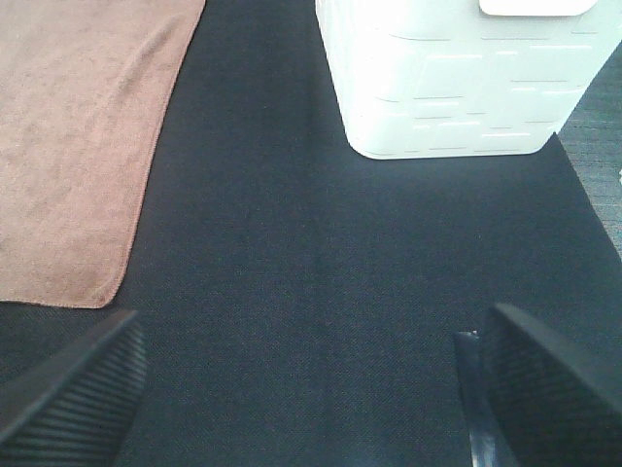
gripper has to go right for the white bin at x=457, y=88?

Yes.

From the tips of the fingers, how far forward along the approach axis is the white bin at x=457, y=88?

About 316 millimeters, forward only.

